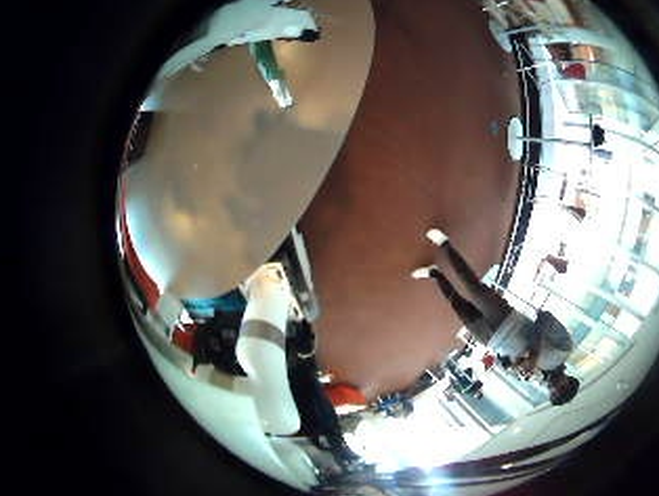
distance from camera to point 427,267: 4.3 ft
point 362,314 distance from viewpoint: 5.0 ft
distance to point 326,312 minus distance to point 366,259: 0.7 ft
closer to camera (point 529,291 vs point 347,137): Point 347,137
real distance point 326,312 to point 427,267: 3.3 ft
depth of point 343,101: 0.6 ft
